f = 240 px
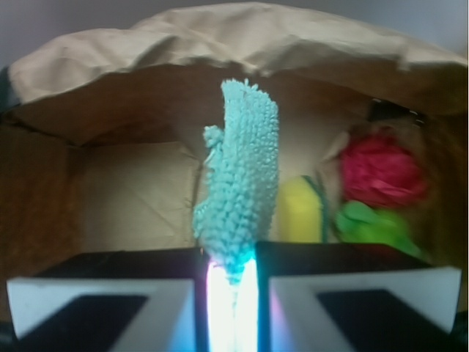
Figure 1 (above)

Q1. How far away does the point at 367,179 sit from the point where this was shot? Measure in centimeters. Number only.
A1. 15.1

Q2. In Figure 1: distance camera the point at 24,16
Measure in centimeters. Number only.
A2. 24.6

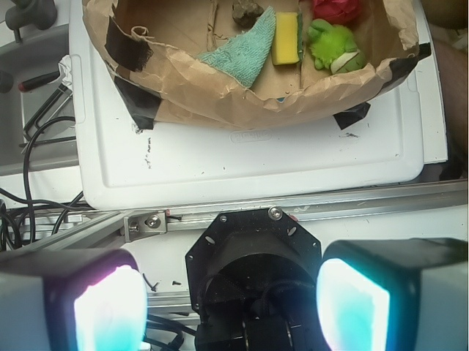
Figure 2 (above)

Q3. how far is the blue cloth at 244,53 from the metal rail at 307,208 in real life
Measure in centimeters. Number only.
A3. 18.4

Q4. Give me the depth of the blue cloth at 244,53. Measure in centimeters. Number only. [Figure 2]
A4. 24.4

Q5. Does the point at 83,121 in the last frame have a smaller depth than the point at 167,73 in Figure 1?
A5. No.

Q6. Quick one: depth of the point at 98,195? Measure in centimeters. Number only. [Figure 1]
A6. 19.9

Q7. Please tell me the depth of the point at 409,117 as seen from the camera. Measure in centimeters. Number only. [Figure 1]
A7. 17.4

